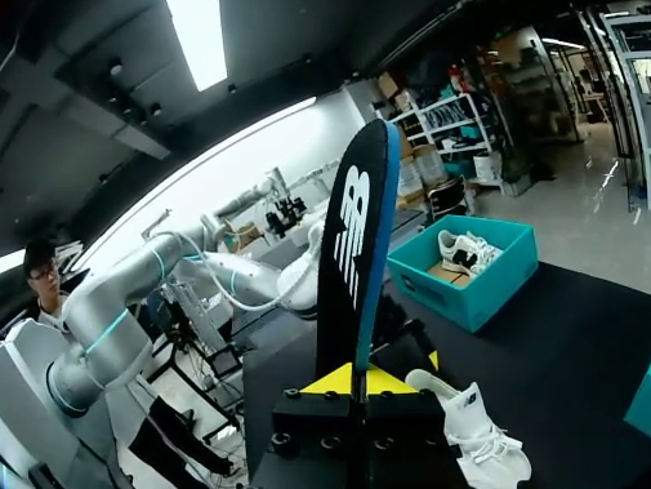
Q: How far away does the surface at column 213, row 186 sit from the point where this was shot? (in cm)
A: 439.9 cm
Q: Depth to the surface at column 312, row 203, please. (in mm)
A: 4336 mm
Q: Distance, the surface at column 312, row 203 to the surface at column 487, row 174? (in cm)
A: 267.3 cm
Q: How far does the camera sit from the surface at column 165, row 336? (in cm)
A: 194.6 cm
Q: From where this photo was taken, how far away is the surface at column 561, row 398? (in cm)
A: 27.8 cm
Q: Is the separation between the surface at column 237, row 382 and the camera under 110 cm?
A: No
